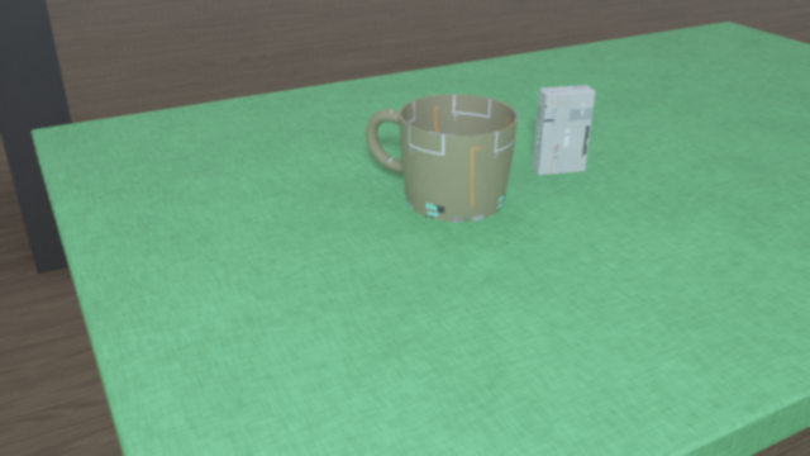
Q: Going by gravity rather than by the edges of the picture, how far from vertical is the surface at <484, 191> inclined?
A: 6°
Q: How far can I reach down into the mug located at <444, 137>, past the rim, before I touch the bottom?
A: 6.7 cm
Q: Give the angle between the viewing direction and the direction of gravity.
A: 61°
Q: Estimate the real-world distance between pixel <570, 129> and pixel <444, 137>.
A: 14.4 cm
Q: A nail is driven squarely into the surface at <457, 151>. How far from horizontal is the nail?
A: 3°
